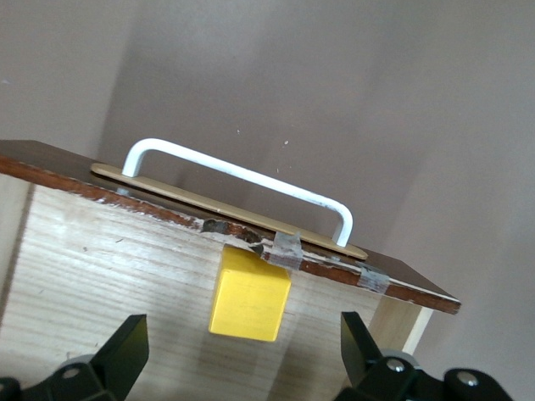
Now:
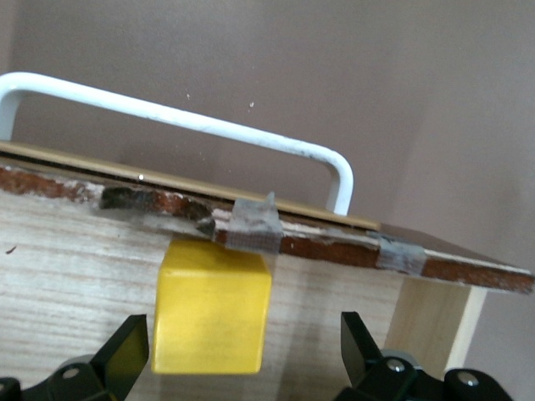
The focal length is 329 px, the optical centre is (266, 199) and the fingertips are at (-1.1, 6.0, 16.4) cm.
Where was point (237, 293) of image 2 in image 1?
[268, 289]
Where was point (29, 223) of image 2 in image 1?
[133, 224]
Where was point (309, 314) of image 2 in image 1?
[311, 310]
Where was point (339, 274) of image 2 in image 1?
[335, 284]
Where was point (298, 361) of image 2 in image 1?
[299, 341]
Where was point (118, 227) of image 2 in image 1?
[189, 234]
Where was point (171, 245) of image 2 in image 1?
[225, 251]
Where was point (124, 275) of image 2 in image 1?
[188, 266]
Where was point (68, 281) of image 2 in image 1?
[152, 266]
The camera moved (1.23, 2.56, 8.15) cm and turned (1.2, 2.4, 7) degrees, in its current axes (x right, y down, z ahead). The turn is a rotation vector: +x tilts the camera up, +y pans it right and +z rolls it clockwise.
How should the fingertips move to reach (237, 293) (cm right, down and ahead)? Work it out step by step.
In image 1: (268, 289)
Lens distortion: small
With the camera's turn undone = (268, 289) rotated by (-1.2, -2.4, -7) degrees = (266, 296)
Parallax in x = 266 − 237 = 29 px
Pixels from centre = 266 − 266 = 0 px
Depth = (focal length × move right − pixels from centre × move ahead) / parallax = (329 × 1.23 − 0 × 8.15) / 29 = (404.67 − 0) / 29 = 404.67 / 29 = 14.0 cm
Right of the camera = (x − centre x) × depth / focal length = (237 − 266) × 14.0 / 329 = -1.2 cm
Down from the camera = (y − centre y) × depth / focal length = (293 − 199) × 14.0 / 329 = 4.0 cm
From the fingertips = (right, down, depth) − fingertips = (-1.2, 4.0, 14.0) − (-1.1, 6.0, 16.4) = (-0.1, -2.0, -2.4) cm
Between the fingers? no
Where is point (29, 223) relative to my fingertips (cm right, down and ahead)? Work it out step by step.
In image 1: (133, 224)
Lens distortion: small
With the camera's turn undone = (133, 224) rotated by (-1.2, -2.4, -7) degrees = (121, 249)
Parallax in x = 121 − 29 = 92 px
Pixels from centre = 121 − 266 = -145 px
Depth = (focal length × move right − pixels from centre × move ahead) / parallax = (329 × 1.23 − (-145) × 8.15) / 92 = (404.67 − (-1181.75)) / 92 = 1586.42 / 92 = 17.2 cm
Right of the camera ≈ -12.6 cm
Down from the camera ≈ 1.3 cm
From the fingertips = (right, down, depth) − fingertips = (-12.6, 1.3, 17.2) − (-1.1, 6.0, 16.4) = (-11.5, -4.7, 0.8) cm
Between the fingers? no
